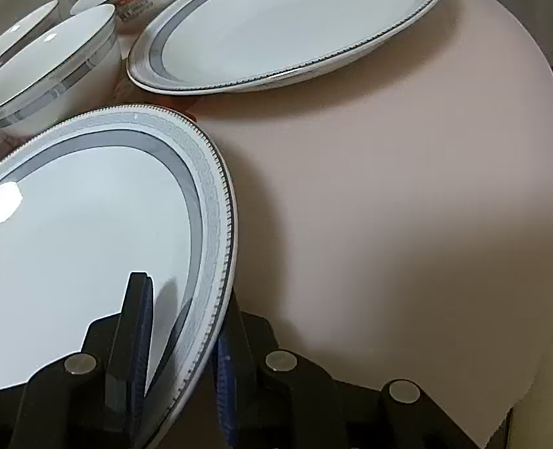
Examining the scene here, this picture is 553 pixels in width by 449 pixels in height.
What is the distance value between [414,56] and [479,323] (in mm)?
148

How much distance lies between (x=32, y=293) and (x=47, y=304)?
0.040 ft

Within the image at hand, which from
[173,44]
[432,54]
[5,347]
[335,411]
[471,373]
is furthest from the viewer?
[173,44]

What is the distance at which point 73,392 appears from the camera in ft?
0.216

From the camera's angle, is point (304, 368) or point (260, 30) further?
point (260, 30)

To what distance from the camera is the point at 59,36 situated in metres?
0.238

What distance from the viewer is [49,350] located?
13.3 centimetres

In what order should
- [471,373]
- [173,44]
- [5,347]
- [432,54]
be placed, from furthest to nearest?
1. [173,44]
2. [432,54]
3. [5,347]
4. [471,373]

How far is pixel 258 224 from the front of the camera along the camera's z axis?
0.156 m

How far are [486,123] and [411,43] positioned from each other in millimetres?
79

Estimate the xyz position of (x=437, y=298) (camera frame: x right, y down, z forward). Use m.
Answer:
(0.051, 0.023, 0.118)

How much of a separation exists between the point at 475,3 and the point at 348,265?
20.7 centimetres

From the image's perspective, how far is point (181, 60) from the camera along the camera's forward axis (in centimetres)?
22.9

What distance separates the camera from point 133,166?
0.165 m

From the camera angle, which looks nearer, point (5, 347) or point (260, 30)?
point (5, 347)

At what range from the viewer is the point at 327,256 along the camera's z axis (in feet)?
0.455

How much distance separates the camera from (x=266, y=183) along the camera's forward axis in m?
0.168

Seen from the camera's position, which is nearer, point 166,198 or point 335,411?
point 335,411

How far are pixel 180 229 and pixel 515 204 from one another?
0.123 m

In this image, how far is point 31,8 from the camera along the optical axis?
134.4 cm

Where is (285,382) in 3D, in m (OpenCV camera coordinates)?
(0.003, 0.031, 0.077)

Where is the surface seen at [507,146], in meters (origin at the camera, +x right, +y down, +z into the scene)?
(0.097, -0.028, 0.145)

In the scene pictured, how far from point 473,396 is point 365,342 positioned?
0.123ft
